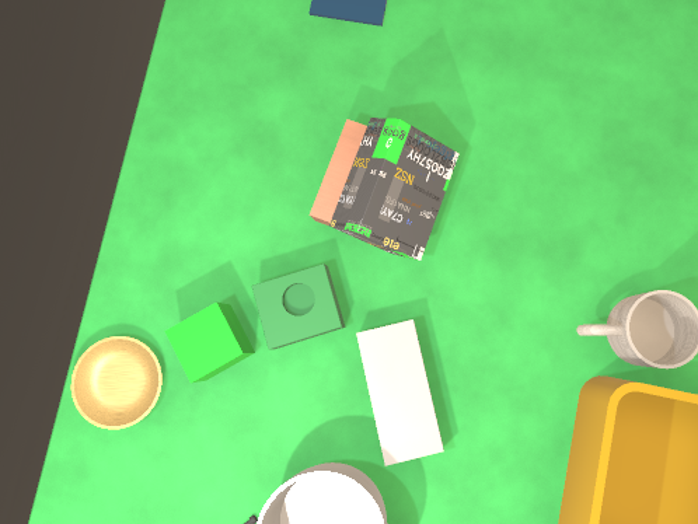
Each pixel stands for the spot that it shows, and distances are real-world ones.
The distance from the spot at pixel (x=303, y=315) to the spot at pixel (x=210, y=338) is 8.6 centimeters.
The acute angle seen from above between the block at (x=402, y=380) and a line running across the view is 77°.
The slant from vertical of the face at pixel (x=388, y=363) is 90°.
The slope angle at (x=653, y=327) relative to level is 0°.
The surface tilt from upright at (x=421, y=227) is 48°.
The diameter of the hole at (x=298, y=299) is 3.1 centimeters.
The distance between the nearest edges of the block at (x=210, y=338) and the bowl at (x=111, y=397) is 2.7 centimeters.
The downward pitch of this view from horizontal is 82°.
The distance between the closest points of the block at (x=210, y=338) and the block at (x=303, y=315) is 1.9 centimeters.
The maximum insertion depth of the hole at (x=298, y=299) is 0.9 centimeters.
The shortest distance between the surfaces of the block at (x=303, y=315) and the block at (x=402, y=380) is 1.5 centimeters.
